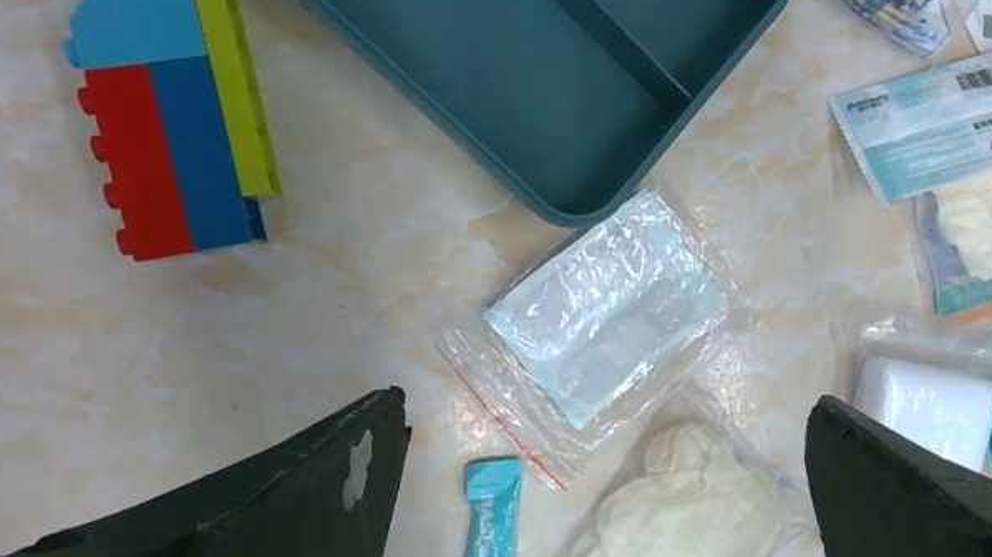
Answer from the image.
Do you need to move left to be aligned with the coloured toy-brick block at <166, 106>? Answer yes or no.

yes

What is the fingertip distance to the teal sachet at <493, 534> (centimeters)? Round it. Leave out the unit.

18

Does the TCP fall short of the coloured toy-brick block at <166, 106> after 17 cm along its heading? Answer yes or no.

no

